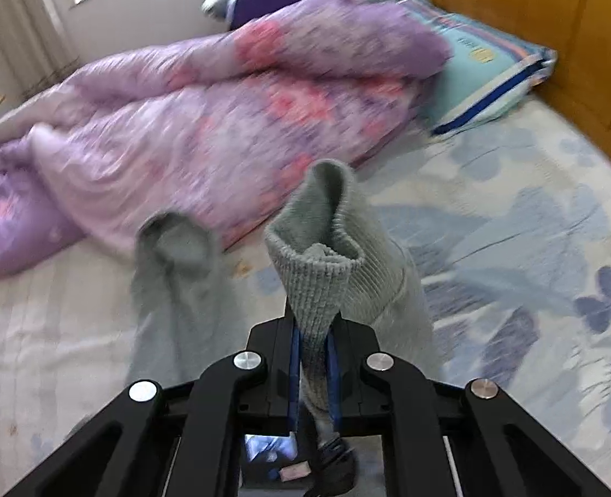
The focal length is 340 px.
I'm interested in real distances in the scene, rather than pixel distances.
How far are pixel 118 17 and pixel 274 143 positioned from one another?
2.688 m

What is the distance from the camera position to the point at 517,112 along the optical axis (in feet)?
2.070

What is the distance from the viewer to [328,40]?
492 mm

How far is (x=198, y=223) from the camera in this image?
0.531 meters

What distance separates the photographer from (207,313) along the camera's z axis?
0.502 m

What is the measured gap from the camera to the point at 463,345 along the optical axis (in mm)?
418

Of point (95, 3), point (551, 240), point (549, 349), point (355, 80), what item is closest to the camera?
point (549, 349)

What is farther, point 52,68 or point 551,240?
point 52,68

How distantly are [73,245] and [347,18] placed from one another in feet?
2.521

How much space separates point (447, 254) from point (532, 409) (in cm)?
28.0

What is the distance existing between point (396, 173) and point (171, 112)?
0.481 metres

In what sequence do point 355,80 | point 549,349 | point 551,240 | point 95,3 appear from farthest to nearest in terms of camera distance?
point 95,3, point 355,80, point 551,240, point 549,349

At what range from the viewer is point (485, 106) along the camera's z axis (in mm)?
622

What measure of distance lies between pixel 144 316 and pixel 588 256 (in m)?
0.759

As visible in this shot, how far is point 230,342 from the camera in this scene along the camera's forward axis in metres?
0.477

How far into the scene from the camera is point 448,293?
0.470 meters

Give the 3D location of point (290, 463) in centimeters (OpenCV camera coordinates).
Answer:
(-1.3, 18.1, 24.1)

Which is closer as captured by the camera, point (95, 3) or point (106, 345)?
point (106, 345)

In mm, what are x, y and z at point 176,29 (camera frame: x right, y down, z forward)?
(-1106, -1812, 2245)

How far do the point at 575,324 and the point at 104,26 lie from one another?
10.745 ft

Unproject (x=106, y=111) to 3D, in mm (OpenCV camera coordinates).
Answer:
(-686, -448, 936)

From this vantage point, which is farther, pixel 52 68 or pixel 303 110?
pixel 52 68

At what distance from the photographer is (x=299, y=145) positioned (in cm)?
53.8
